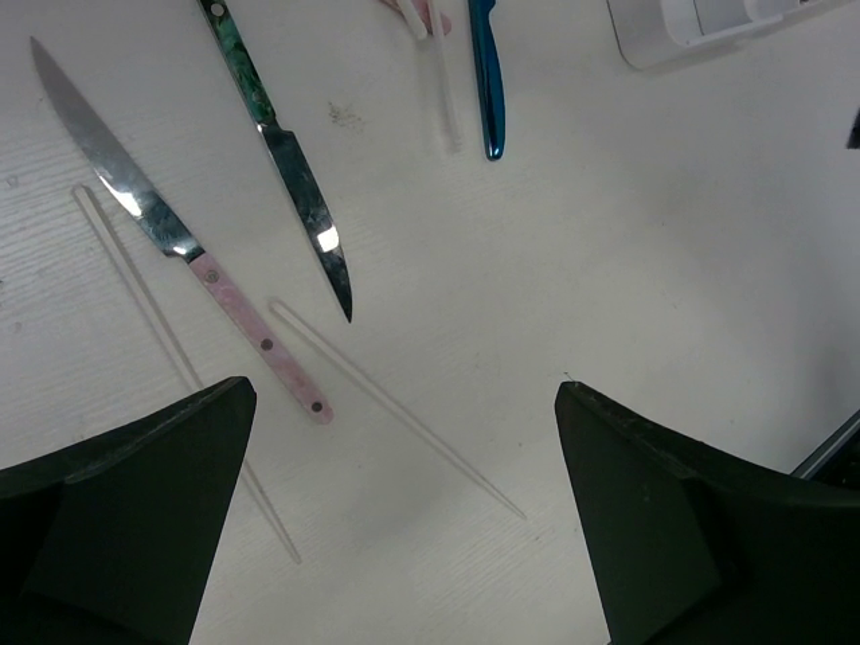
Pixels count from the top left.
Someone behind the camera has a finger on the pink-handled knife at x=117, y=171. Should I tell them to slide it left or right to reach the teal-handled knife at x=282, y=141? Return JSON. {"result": "right"}
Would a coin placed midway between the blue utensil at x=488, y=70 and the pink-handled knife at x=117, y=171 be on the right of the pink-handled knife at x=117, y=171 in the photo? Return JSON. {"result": "yes"}
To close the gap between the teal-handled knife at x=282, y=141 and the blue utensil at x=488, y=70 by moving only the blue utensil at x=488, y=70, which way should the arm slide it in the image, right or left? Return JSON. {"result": "left"}
